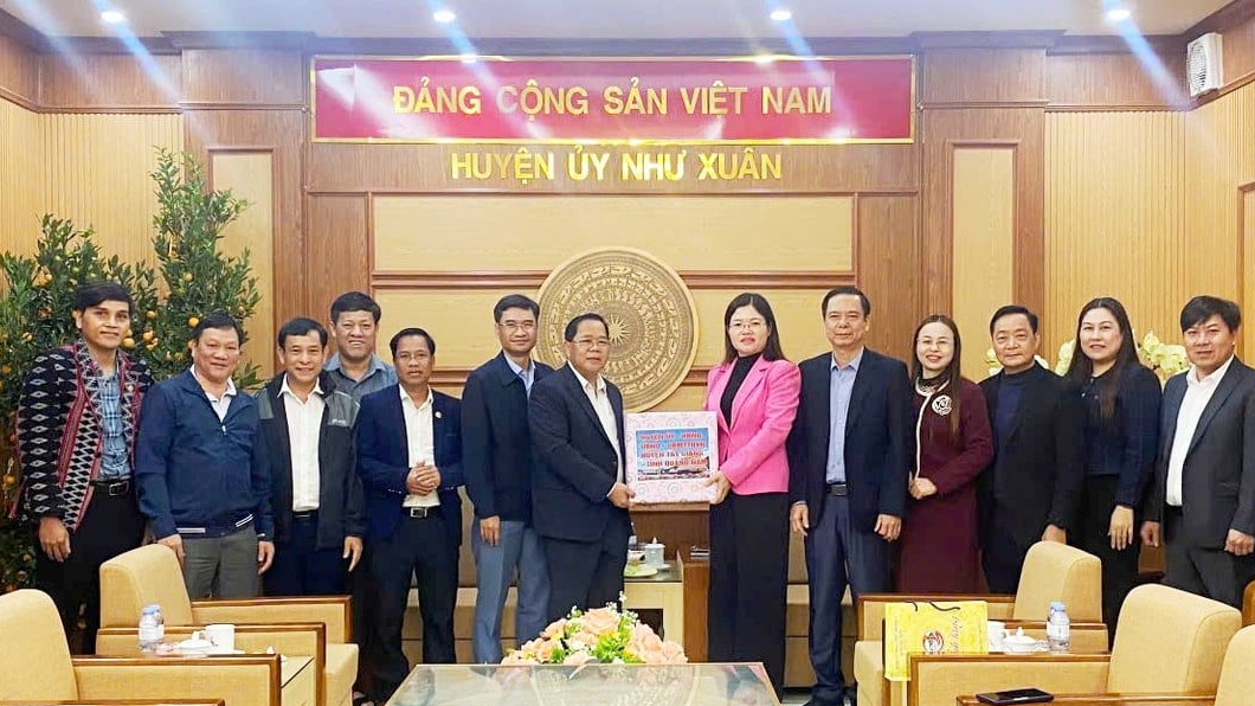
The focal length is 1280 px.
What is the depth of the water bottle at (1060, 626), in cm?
356.2
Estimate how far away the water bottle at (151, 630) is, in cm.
357.0
